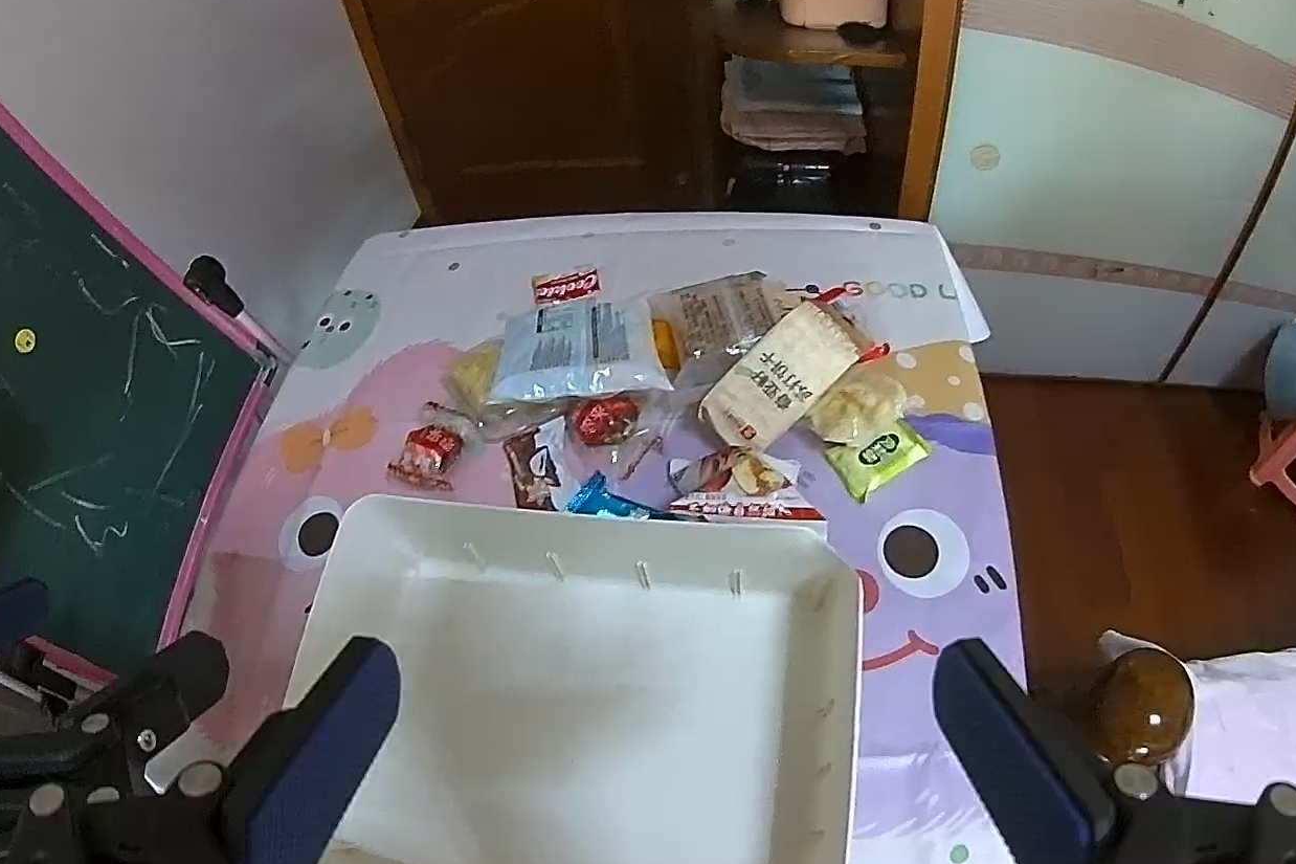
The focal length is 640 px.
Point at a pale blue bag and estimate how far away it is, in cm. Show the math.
Location: (576, 347)
Endpoints: (500, 358), (654, 340)
Span in the image = √((654 − 500)² + (358 − 340)²) = 155 px
True span ≈ 12.0 cm
Depth = focal length × true span ÷ span in the image = 640 × 12.0 ÷ 155 = 49.5 cm
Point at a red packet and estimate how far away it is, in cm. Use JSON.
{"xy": [428, 452], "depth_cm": 47.1}
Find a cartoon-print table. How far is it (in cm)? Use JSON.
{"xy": [937, 572], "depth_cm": 40.6}
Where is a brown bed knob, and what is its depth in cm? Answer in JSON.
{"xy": [1141, 703], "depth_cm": 41.4}
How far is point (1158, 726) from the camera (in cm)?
39.7
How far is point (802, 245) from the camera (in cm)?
60.3
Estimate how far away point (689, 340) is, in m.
0.47
